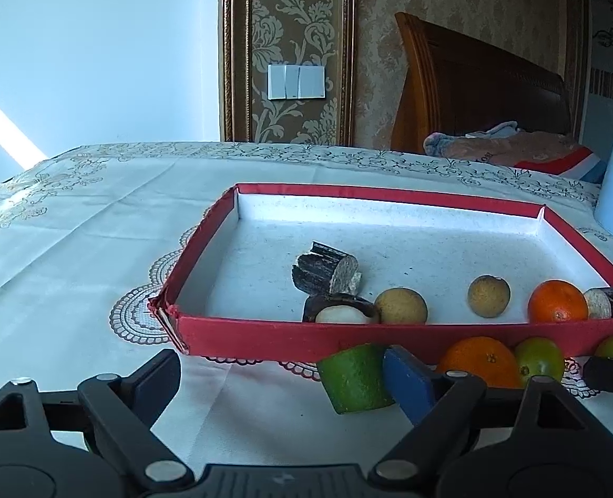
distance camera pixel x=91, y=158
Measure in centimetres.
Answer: ~56.1 cm
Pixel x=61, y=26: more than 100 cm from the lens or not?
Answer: no
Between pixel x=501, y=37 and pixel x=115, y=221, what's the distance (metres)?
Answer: ~1.937 m
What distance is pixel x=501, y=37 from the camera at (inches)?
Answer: ~60.9 in
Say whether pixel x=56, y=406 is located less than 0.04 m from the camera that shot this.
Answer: no
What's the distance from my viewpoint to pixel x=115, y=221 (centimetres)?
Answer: ~35.1 cm
